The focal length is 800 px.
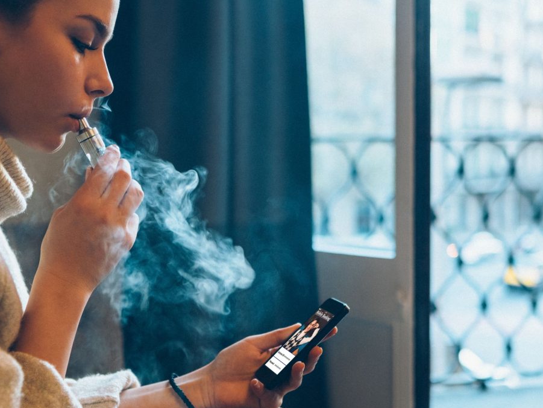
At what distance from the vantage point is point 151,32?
6.94 ft

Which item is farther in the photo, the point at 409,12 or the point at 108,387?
the point at 409,12

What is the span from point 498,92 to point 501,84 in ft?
0.28

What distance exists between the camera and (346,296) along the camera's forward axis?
7.57ft

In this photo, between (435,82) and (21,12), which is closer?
(21,12)

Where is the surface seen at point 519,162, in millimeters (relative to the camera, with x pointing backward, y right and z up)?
(-4120, 1291, 216)

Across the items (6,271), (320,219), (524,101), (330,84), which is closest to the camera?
(6,271)

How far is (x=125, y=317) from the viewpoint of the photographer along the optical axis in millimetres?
2057

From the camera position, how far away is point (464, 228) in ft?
13.9

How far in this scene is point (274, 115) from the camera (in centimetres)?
216

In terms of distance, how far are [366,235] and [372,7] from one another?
875 millimetres

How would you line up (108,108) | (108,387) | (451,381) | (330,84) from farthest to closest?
1. (451,381)
2. (330,84)
3. (108,108)
4. (108,387)

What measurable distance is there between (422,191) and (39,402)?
4.85 ft

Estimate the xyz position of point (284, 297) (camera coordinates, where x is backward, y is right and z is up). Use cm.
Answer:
(-216, 4, -25)

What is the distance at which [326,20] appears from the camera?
2.38 m

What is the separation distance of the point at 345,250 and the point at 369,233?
2.76 ft

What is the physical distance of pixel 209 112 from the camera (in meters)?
2.11

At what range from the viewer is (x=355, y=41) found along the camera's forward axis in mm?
2392

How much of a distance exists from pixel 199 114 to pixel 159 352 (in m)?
0.63

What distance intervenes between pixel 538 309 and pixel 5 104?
389 centimetres

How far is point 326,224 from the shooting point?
2.97 m

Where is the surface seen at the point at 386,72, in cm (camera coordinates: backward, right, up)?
(-238, 34, 39)

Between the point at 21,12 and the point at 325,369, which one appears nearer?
the point at 21,12
